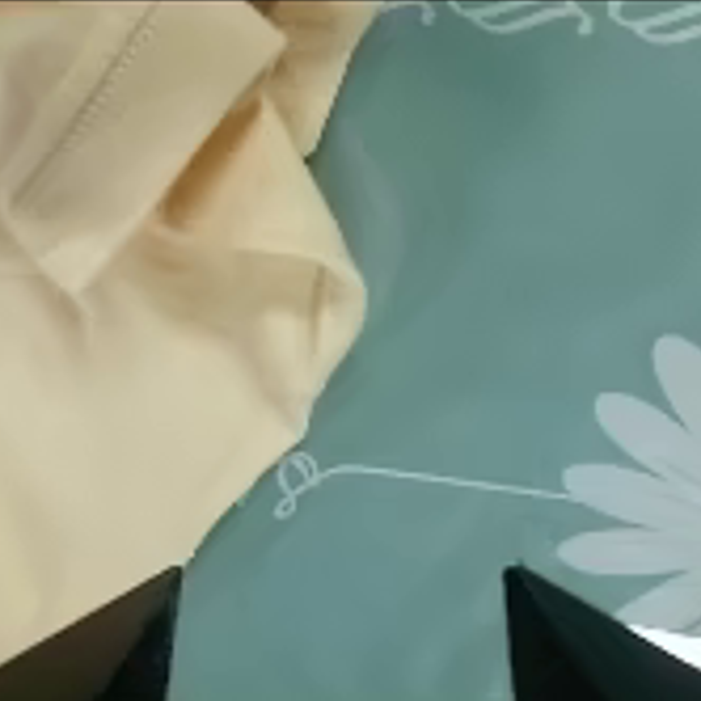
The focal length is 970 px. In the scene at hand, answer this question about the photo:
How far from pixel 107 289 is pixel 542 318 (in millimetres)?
116

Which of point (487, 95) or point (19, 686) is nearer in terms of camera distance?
point (19, 686)

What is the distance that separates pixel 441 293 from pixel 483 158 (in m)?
0.04

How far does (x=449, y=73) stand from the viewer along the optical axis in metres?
0.23

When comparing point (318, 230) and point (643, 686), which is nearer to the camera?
point (643, 686)

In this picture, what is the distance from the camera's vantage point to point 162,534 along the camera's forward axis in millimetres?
285

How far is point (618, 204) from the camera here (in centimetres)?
23.0

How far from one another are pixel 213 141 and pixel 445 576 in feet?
0.43

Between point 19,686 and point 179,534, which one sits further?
point 179,534

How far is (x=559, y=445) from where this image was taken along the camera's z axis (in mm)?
251

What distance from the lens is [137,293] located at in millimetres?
262

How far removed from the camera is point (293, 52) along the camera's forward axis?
0.23m

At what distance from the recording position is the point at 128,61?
0.616 ft

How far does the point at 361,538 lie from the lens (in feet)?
0.89

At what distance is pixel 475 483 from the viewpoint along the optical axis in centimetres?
26.0

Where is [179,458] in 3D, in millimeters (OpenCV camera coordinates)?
(-49, 31, 276)

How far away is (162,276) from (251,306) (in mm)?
25

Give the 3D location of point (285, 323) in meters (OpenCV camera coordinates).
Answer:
(-0.017, -0.007, 0.255)

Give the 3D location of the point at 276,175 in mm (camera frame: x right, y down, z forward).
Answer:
(-17, -41, 230)

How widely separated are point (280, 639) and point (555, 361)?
11.8 cm

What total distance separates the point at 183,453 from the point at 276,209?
82mm
